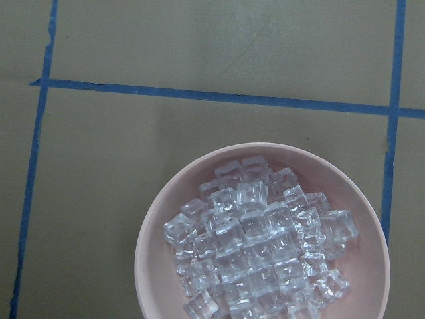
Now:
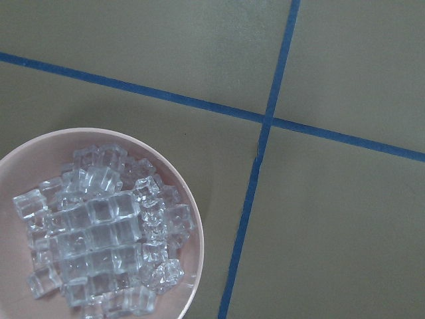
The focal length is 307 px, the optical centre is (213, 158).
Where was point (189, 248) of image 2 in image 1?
[353, 256]
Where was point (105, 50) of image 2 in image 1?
[214, 66]
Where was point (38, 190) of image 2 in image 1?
[182, 214]
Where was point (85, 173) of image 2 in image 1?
[235, 190]
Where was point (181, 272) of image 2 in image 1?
[347, 283]
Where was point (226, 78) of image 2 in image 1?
[342, 75]
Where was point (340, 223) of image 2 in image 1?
out of view
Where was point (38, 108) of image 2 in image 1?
[157, 133]
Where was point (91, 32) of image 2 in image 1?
[198, 51]
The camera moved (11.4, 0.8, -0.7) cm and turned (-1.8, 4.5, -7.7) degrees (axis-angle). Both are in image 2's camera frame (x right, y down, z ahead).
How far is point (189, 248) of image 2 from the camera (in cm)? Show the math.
Same point in image 1: (353, 256)
Lens distortion: small
Without the rotation = (353, 256) rotated by (1.8, -4.5, 7.7) degrees = (311, 258)
Parallax in x = 311 - 189 = 122 px
Pixels from centre = 311 - 213 = 98 px
Depth = (focal length * move right - pixels from centre * move ahead) / parallax = (307 * 11.4 - 98 * (-0.7)) / 122 = (3499.8 - (-68.6)) / 122 = 3568.4 / 122 = 29.2 cm
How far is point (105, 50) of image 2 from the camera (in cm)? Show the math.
Same point in image 1: (214, 66)
Lens distortion: small
Without the rotation = (214, 66) rotated by (1.8, -4.5, 7.7) degrees = (203, 55)
Parallax in x = 203 - 105 = 98 px
Pixels from centre = 203 - 213 = -10 px
Depth = (focal length * move right - pixels from centre * move ahead) / parallax = (307 * 11.4 - (-10) * (-0.7)) / 98 = (3499.8 - 7) / 98 = 3492.8 / 98 = 35.6 cm
